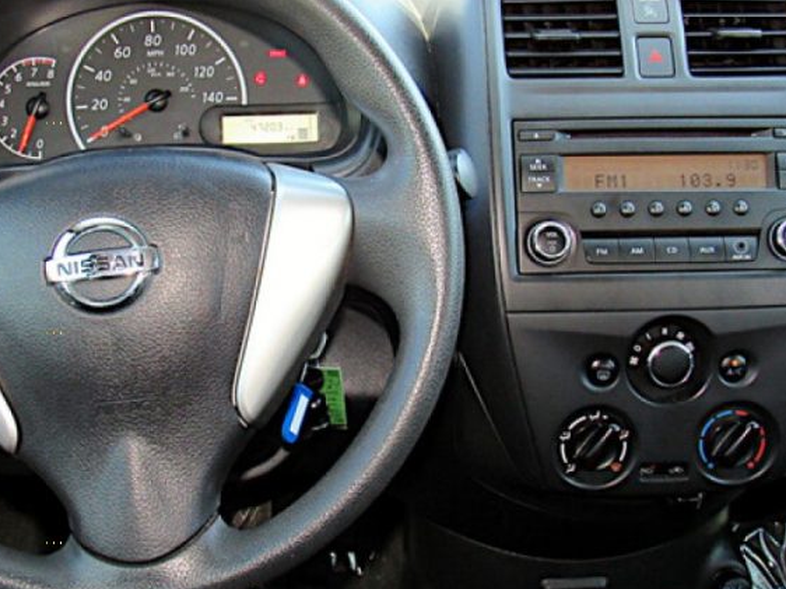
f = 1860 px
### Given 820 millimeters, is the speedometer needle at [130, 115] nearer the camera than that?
No.

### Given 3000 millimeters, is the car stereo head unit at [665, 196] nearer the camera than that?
Yes.

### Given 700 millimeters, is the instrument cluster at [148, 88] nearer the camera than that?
No.

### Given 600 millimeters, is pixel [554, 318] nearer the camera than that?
No.

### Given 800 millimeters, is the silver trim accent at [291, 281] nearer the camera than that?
No.

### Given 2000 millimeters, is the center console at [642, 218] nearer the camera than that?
Yes.

